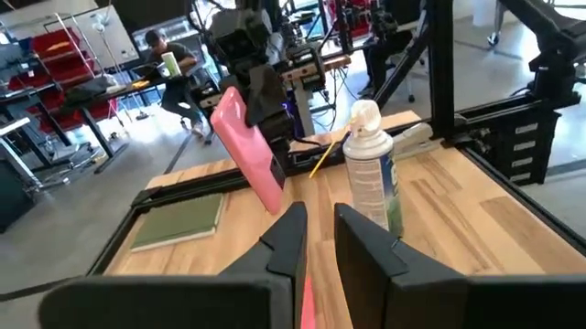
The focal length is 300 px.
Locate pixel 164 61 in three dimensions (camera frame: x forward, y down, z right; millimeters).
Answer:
(3321, -1186, -1474)

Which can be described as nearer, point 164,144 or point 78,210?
point 78,210

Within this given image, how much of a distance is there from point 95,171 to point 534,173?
4.214 m

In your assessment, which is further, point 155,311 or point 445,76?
point 445,76

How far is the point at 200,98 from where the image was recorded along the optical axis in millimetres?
407

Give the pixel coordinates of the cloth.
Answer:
(304, 306)

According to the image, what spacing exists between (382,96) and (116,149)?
170.66 inches

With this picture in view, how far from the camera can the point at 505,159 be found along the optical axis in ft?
2.185

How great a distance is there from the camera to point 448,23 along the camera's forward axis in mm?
518

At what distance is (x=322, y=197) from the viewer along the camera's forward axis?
0.586m

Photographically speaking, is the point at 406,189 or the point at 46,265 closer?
the point at 406,189

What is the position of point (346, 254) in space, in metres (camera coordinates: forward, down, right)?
(0.088, 0.026, 0.015)

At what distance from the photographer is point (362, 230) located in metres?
0.081

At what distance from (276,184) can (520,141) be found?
593mm

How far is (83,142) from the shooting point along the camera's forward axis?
14.052 feet

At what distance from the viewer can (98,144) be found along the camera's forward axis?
426.6cm

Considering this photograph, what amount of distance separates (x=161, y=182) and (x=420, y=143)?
0.681 m

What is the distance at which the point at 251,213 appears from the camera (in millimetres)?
604
